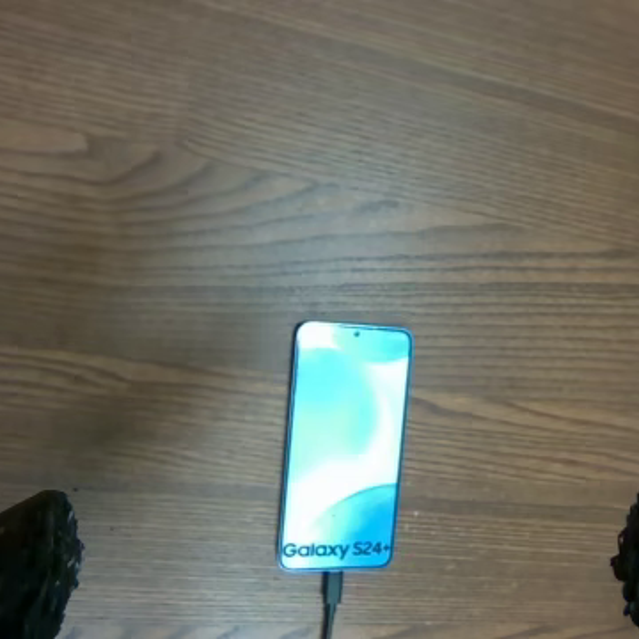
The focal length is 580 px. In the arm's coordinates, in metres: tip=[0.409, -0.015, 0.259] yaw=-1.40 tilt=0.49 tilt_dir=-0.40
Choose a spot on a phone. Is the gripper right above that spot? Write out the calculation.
Phone: at (352, 357)
Going straight down, the gripper lands at: (236, 354)
Gap right in the image ≈ 0.071 m
Gap up in the image ≈ -0.003 m
Image right, in the arm's axes = (cos(yaw), sin(yaw)) = (cos(-1.40), sin(-1.40)) = (0.170, -0.985)
Image up, in the arm's axes = (-sin(yaw), cos(yaw)) = (0.985, 0.170)
Move = gap right × image right + gap up × image up = 0.071 × (0.170, -0.985) + (-0.003) × (0.985, 0.170) = (0.009, -0.070) m
New position = tip + move = (0.409, -0.015) + (0.009, -0.070) = (0.418, -0.085) m
Length of the move = √(0.009² + (-0.070)²) = 0.071 m
Lined up (within 0.02 m)? 0.071 ≥ 0.02, so no
